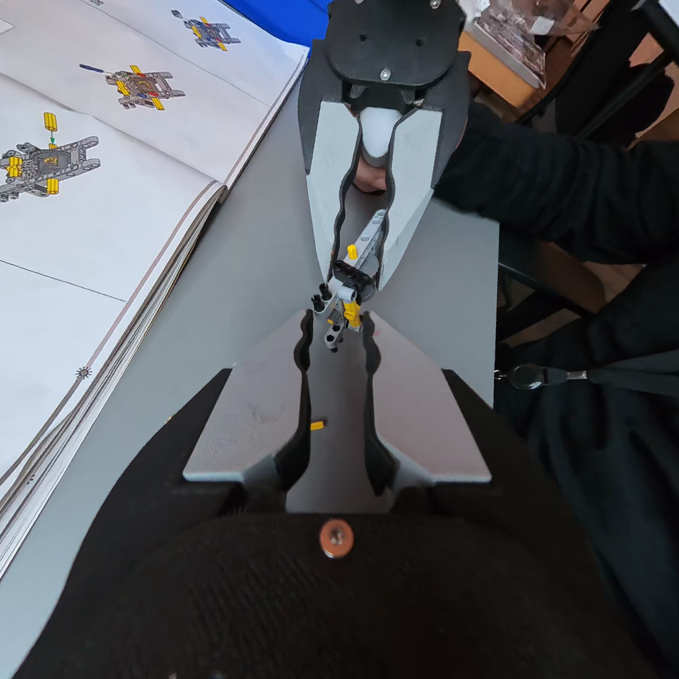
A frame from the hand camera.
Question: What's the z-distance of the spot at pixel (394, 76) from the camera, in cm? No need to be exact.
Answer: 16 centimetres

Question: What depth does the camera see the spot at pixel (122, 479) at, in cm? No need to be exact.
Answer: 6 centimetres

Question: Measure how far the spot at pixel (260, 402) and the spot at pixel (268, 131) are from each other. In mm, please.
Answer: 295 millimetres

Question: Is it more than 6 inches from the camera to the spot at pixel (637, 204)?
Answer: yes

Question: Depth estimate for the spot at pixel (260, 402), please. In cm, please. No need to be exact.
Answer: 8 centimetres

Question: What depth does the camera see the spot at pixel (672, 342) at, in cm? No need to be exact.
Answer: 24 centimetres

